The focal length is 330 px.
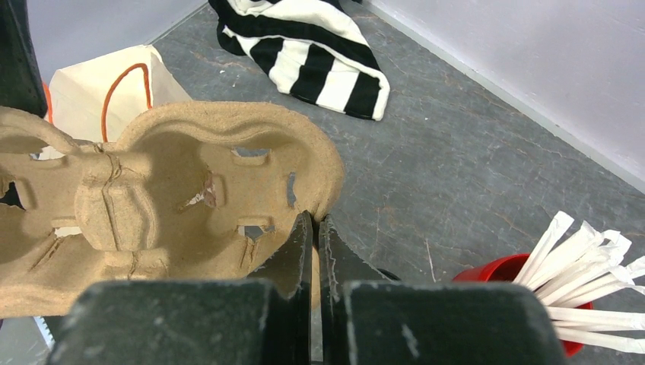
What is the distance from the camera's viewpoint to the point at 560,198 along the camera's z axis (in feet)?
1.699

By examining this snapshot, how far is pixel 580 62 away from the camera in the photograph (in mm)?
478

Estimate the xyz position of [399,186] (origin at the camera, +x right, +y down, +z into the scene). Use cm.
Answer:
(13.2, 0.5, 55.1)

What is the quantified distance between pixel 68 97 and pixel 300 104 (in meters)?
0.367

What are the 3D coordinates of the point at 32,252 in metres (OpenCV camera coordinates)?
(-0.144, 0.034, 0.162)

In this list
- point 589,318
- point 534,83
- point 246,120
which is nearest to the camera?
point 246,120

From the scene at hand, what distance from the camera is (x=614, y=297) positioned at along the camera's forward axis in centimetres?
46.1

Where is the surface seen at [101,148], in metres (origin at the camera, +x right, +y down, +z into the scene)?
(-0.094, -0.015, 0.140)

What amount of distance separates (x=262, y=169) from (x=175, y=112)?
0.161 ft

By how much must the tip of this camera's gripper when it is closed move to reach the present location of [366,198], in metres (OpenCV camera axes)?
(0.079, 0.007, 0.400)

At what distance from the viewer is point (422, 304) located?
3.3 cm

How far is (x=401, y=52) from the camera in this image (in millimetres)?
652

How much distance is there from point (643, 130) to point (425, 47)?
1.211 ft

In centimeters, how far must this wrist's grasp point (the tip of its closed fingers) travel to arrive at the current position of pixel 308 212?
0.9

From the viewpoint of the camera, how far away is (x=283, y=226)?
0.171 metres

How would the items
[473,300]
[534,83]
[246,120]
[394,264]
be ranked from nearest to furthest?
[473,300] < [246,120] < [394,264] < [534,83]

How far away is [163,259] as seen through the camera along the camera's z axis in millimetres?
157

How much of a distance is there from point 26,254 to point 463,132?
58.6cm

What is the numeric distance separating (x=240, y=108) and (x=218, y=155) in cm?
4.1

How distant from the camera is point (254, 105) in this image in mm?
130

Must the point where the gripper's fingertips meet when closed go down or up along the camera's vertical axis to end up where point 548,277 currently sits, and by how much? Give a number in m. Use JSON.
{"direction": "down", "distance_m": 0.081}

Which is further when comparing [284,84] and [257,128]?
[284,84]

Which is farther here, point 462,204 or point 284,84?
point 284,84

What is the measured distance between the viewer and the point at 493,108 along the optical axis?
0.587 m

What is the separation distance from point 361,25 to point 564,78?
1.260 ft

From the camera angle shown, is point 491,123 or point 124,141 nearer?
point 124,141

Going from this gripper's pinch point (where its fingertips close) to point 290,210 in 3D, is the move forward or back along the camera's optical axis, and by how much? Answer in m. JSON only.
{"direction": "forward", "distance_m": 0.019}
